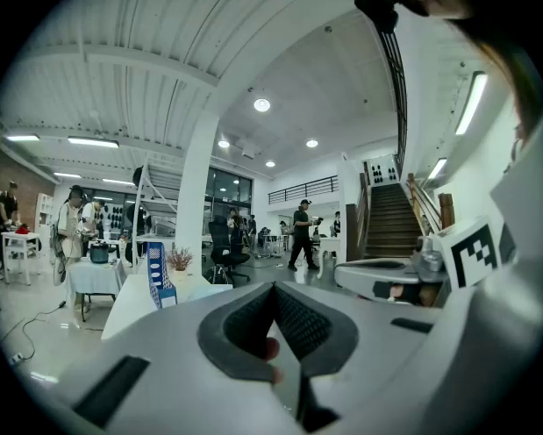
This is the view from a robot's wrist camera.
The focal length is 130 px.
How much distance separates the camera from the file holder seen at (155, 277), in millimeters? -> Approx. 586 mm.
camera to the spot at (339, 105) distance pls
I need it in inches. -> Approx. 155.2 in.
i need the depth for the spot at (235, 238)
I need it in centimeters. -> Approx. 321.2 cm.
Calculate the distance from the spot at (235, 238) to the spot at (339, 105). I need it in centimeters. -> Approx. 615.1 cm.
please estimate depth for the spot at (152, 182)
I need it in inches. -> Approx. 66.3 in.
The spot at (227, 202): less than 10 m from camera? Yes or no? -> Yes.
